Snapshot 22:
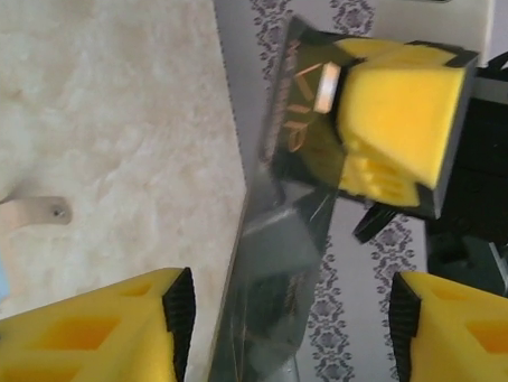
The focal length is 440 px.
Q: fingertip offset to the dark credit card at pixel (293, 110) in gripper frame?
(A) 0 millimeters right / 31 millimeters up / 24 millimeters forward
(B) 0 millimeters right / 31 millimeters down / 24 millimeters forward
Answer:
A
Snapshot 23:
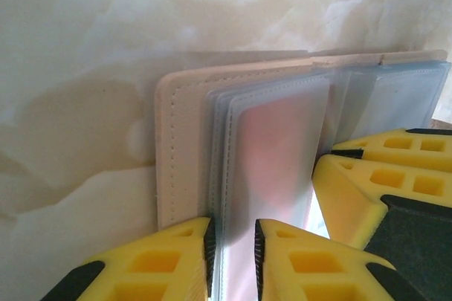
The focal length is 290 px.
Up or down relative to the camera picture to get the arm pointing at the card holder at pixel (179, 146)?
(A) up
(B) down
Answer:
A
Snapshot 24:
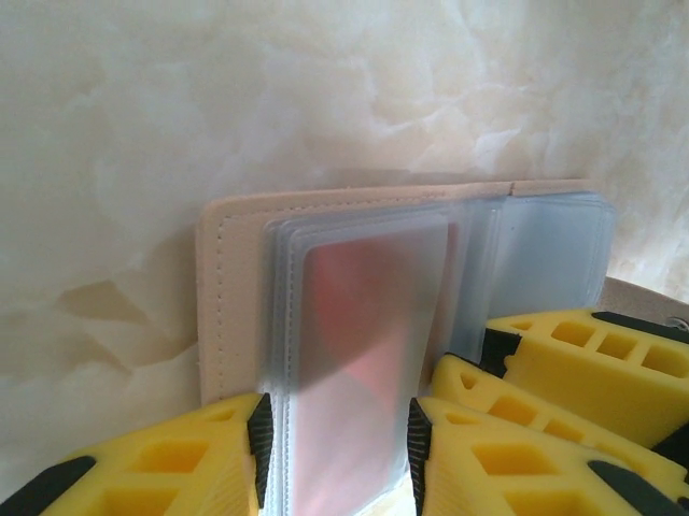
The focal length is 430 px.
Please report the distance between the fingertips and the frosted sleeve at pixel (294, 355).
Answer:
17 millimeters
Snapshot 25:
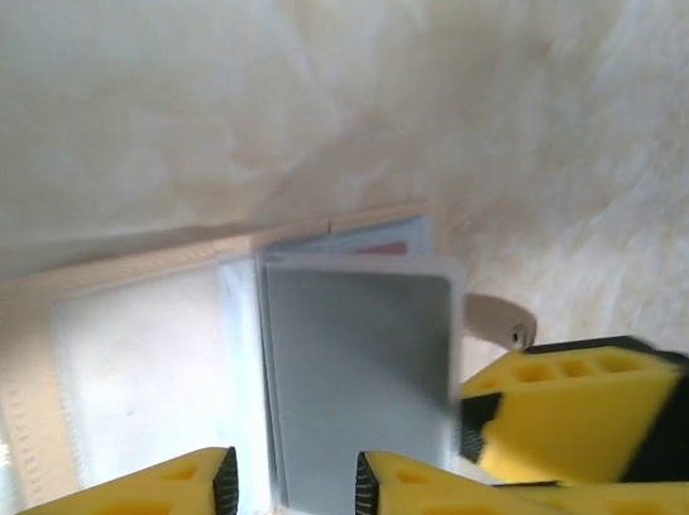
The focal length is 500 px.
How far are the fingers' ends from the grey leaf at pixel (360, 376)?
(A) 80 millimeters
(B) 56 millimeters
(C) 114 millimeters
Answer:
B
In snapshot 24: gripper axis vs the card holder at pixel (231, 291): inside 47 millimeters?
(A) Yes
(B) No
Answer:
A
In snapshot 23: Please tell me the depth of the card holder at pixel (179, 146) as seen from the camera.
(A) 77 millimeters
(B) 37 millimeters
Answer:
A
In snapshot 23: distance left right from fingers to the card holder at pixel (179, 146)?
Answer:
15 millimeters left
